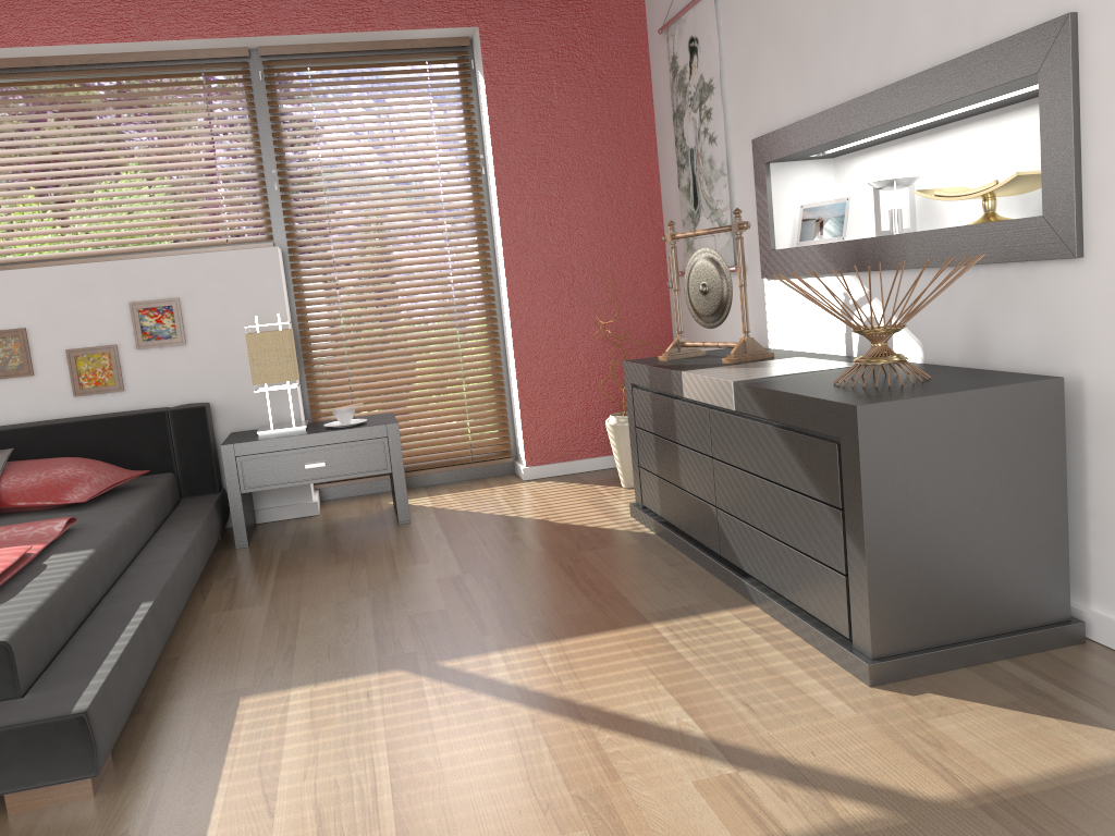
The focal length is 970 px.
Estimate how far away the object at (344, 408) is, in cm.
403.7
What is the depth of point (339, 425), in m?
4.034
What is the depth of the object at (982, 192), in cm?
255.2
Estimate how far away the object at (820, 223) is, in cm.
339.1
